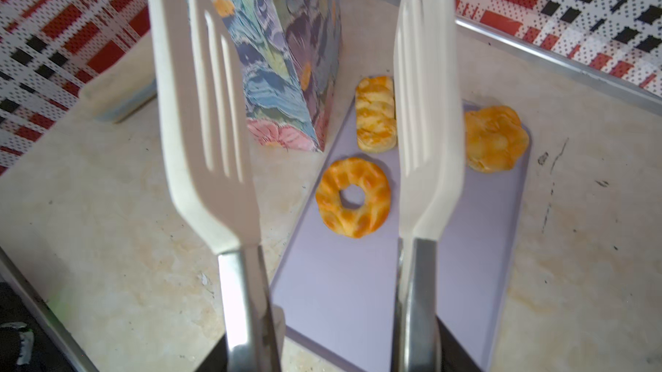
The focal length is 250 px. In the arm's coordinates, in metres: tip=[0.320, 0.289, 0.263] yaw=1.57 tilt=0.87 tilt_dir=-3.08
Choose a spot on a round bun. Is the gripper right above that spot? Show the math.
Round bun: pixel (358, 222)
Where the gripper would land: (344, 289)
Gap right in the picture ≈ 0.021 m
Gap up in the picture ≈ 0.075 m
Picture right, in the arm's axes = (cos(yaw), sin(yaw)) = (cos(1.57), sin(1.57)) = (0.001, 1.000)
Picture up, in the arm's axes = (-sin(yaw), cos(yaw)) = (-1.000, 0.001)
Move = gap right × picture right + gap up × picture up = 0.021 × (0.001, 1.000) + 0.075 × (-1.000, 0.001) = (-0.075, 0.021) m
Goal = tip + move = (0.320, 0.289) + (-0.075, 0.021) = (0.245, 0.310) m
Distance to move = √((-0.075)² + 0.021²) = 0.078 m
Lined up (within 0.02 m)? 0.078 ≥ 0.02, so no
